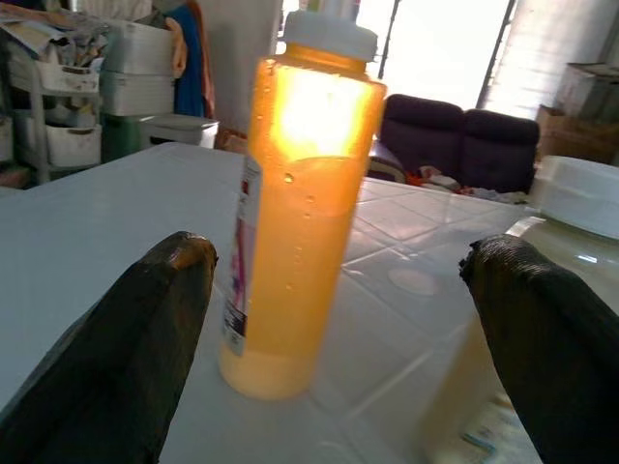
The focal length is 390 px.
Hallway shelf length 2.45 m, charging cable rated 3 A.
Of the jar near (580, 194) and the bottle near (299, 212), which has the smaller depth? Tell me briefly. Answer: The jar is closer.
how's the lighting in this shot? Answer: Strong daylight from the windows backlights the scene and blows out the window area.
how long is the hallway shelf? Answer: The hallway shelf is 2.45 m long.
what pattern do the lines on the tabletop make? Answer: A tile-like grid
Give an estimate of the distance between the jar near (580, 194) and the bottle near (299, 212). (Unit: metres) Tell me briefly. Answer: Looks like 0.099 metres.
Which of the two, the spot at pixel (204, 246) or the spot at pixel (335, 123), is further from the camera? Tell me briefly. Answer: The more distant is the spot at pixel (335, 123).
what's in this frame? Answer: A wrist or gripper camera view of two dark gripper fingers over a pale tabletop, with an upright orange bottle, a whitish container at the right and a cluttered room behind.
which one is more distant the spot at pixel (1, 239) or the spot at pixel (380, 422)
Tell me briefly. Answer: Looks like the spot at pixel (1, 239).
